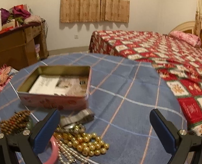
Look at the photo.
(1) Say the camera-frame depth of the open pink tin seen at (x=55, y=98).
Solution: Approximately 0.2 m.
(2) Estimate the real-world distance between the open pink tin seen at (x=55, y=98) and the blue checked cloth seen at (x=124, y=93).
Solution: Approximately 0.2 m.
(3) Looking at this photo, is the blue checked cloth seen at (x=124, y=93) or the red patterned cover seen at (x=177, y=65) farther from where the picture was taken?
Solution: The red patterned cover.
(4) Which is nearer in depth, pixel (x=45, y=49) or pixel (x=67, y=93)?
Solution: Pixel (x=67, y=93).
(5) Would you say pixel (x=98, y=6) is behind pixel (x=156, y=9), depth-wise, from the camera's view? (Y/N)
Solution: N.
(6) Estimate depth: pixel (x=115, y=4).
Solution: Approximately 1.8 m.
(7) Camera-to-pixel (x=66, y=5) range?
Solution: Approximately 1.6 m.
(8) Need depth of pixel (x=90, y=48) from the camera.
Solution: Approximately 1.5 m.
